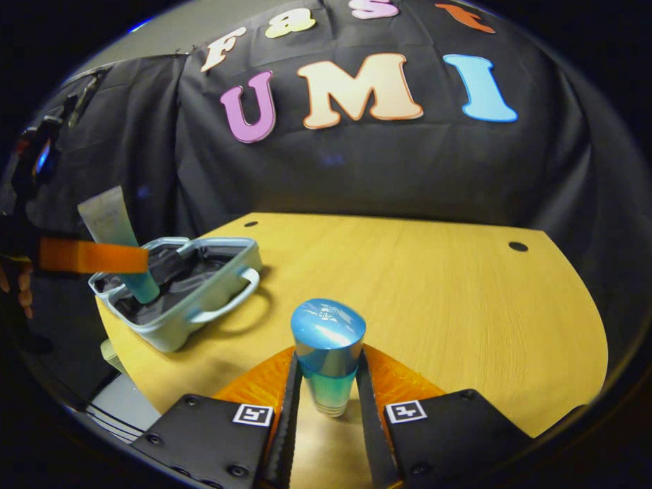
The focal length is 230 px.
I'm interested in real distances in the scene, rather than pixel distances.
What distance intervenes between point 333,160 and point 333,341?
69.4 cm

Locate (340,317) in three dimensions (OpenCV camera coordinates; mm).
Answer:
(7, 39, 102)

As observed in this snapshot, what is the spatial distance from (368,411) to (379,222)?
2.121 ft

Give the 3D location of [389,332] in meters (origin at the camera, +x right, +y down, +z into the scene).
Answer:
(0.090, 0.141, 0.287)

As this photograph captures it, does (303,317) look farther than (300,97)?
No

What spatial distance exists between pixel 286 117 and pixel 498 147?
69.7 centimetres

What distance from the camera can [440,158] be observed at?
0.55 m

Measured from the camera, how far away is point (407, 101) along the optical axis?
491mm

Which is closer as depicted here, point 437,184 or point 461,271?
point 461,271

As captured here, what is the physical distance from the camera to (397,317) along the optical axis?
311mm

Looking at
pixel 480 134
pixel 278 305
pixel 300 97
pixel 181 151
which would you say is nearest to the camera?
pixel 278 305

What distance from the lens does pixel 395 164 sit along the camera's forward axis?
61.6 cm

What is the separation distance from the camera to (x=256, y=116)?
0.70 meters

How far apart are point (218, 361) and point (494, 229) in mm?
765

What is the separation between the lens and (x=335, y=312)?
4.14 inches

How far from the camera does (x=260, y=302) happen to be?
38.0 centimetres

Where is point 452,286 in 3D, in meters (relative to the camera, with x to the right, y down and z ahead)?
(0.228, 0.086, 0.353)

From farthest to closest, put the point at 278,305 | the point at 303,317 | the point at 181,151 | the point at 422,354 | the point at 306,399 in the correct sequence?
the point at 181,151 > the point at 278,305 > the point at 422,354 > the point at 306,399 > the point at 303,317

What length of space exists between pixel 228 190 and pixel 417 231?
83.4 centimetres

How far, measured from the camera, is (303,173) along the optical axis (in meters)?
0.75

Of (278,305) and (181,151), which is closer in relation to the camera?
(278,305)

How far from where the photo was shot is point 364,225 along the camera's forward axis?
67.3 centimetres

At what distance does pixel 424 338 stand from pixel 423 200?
505 mm
